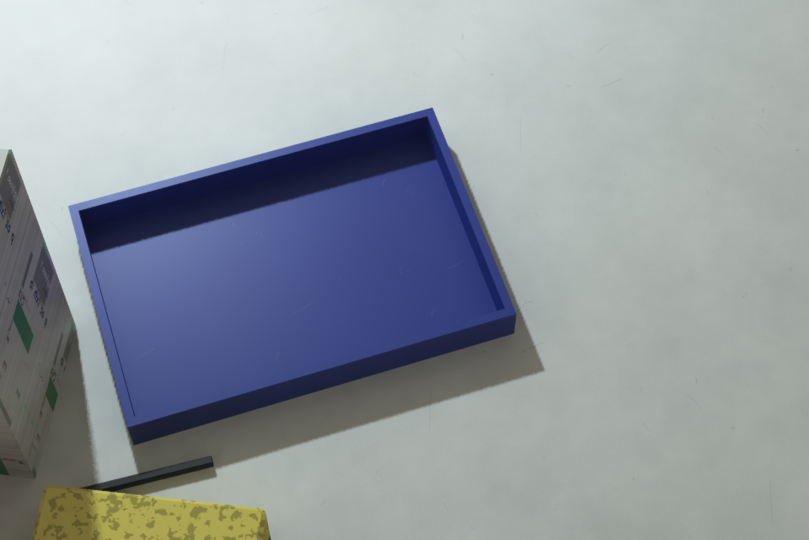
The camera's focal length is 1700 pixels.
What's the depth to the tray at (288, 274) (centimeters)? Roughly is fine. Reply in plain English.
Along the camera's viewing axis, the tray at (288, 274) is 90 centimetres out.
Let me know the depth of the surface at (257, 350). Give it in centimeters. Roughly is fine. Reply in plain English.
The range from the camera to the surface at (257, 350) is 88 centimetres.
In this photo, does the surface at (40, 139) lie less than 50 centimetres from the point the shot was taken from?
No
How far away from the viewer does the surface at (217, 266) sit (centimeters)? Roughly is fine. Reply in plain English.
The z-distance from the camera to the surface at (217, 266) is 91 centimetres.
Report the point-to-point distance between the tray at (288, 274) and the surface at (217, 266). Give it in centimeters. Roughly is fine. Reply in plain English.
The 3D distance between the tray at (288, 274) and the surface at (217, 266) comes to 4 centimetres.
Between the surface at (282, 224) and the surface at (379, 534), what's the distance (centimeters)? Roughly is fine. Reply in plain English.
Between the surface at (282, 224) and the surface at (379, 534), the distance is 18 centimetres.
